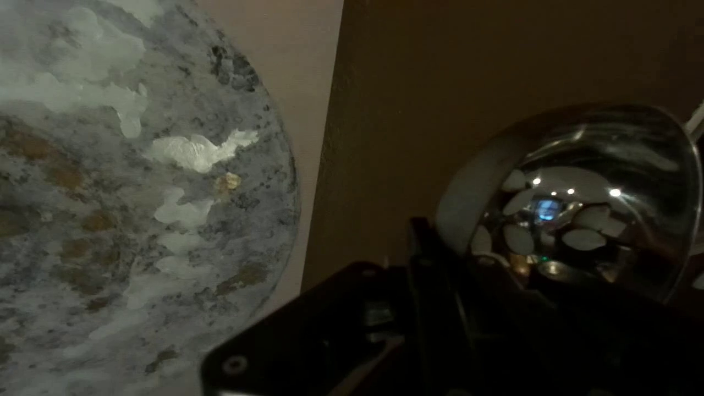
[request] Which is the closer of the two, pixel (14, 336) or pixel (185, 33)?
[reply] The closer one is pixel (185, 33).
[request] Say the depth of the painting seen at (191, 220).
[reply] 427 millimetres from the camera.
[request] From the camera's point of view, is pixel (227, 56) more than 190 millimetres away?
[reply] Yes.
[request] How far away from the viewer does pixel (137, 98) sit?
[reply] About 361 millimetres from the camera.
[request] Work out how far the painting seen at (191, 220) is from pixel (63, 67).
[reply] I'd say 175 millimetres.
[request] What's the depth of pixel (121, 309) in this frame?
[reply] Approximately 445 millimetres.
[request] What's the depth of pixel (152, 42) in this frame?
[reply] Its depth is about 345 millimetres.
